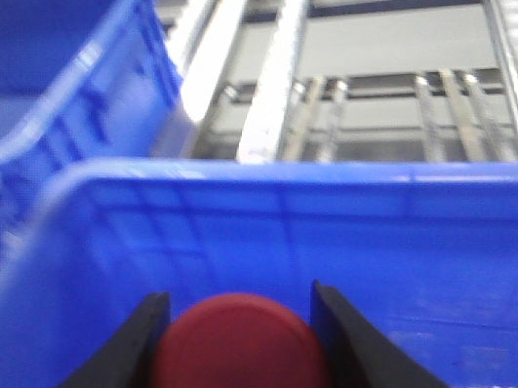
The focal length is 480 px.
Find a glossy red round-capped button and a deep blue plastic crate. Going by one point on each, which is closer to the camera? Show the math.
Glossy red round-capped button: at (241, 368), depth ≈ 9.3 cm
Deep blue plastic crate: at (46, 76), depth ≈ 68.9 cm
Depths: 9.3 < 68.9
Closer: glossy red round-capped button
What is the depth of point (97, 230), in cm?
33.1
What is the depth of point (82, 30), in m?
0.620
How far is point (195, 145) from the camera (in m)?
0.557
